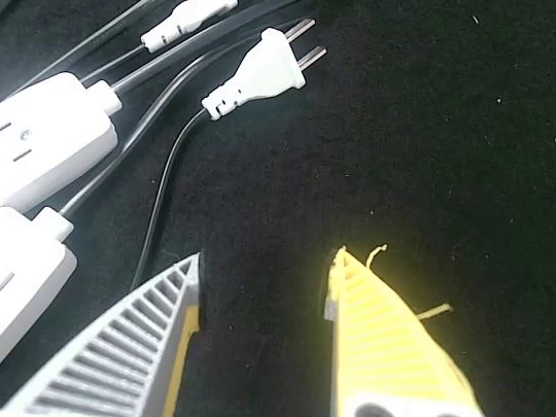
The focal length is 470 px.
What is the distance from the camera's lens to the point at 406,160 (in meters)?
0.19

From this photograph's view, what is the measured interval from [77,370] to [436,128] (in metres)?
0.17

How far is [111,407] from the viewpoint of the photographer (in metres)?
0.07

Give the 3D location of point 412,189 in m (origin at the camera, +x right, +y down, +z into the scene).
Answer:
(0.053, -0.007, 0.187)

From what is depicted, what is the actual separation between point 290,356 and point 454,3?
173 mm

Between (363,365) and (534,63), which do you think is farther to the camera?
(534,63)

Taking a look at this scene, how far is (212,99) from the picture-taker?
0.17 meters

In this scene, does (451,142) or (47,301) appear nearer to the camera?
(47,301)

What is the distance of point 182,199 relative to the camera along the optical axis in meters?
0.17

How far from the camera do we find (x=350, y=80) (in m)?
0.20

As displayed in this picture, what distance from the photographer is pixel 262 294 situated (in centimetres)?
16.6

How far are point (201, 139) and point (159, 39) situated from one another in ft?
0.14

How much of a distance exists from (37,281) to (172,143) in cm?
6.8

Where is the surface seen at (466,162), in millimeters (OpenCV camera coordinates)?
(76, -19, 195)

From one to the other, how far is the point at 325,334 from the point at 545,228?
98 millimetres

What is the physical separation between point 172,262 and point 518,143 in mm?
149

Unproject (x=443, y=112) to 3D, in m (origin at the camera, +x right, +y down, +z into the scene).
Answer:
(0.069, -0.040, 0.200)

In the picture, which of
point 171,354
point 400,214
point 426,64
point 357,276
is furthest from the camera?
point 426,64

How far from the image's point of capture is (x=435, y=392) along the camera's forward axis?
86 mm

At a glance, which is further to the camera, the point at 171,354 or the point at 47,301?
the point at 47,301

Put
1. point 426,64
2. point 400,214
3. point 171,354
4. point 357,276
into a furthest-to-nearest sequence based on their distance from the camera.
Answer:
point 426,64 > point 400,214 > point 357,276 > point 171,354

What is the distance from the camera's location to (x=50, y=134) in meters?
0.15

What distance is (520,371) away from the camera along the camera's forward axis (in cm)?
17.2
